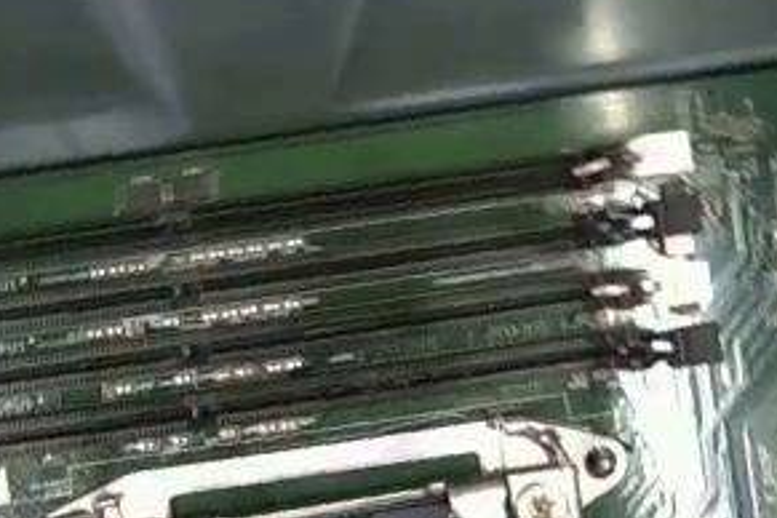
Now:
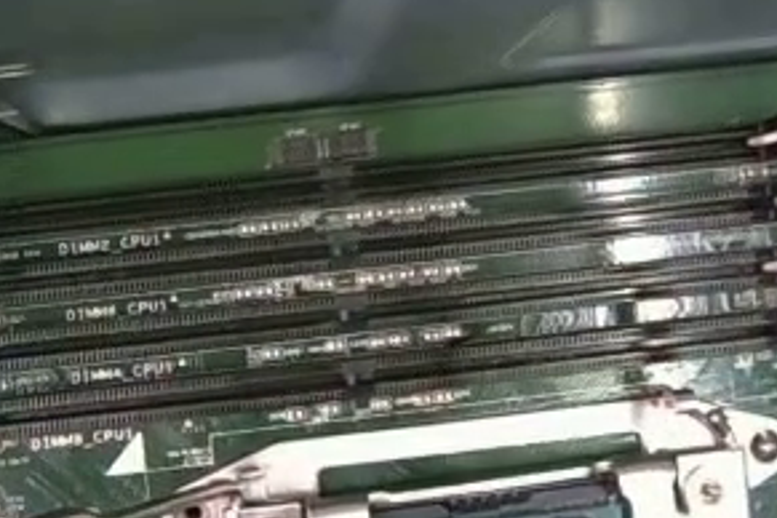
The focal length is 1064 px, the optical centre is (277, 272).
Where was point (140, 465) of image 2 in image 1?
[5, 497]
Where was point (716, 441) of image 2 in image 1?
[549, 460]
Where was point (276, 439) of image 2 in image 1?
[130, 469]
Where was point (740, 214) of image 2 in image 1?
[567, 242]
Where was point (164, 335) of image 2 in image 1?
[22, 374]
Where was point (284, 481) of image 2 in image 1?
[138, 509]
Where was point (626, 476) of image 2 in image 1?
[459, 496]
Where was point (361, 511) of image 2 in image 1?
out of view
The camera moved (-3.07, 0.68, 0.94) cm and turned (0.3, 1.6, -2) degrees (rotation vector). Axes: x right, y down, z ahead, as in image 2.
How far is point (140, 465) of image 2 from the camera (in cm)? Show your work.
In image 1: (5, 497)
Lens distortion: small
Corrected for the turn = (5, 497) rotated by (-0.3, -1.6, 2) degrees = (-35, 494)
Shift in x = -35 - 140 = -175 px
Pixels from centre = -35 - 277 = -312 px
Depth = (focal length × move right - pixels from centre × move ahead) / shift = (1064 × (-3.07) - (-312) × 0.94) / (-175) = (-3266.48 - (-293.28)) / (-175) = -2973.2 / (-175) = 17.0 cm
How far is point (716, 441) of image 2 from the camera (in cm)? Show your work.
In image 1: (549, 460)
Lens distortion: small
Corrected for the turn = (549, 460) rotated by (-0.3, -1.6, 2) degrees = (511, 473)
Shift in x = 511 - 716 = -205 px
Pixels from centre = 511 - 277 = 234 px
Depth = (focal length × move right - pixels from centre × move ahead) / shift = (1064 × (-3.07) - 234 × 0.94) / (-205) = (-3266.48 - 219.96) / (-205) = -3486.44 / (-205) = 17.0 cm
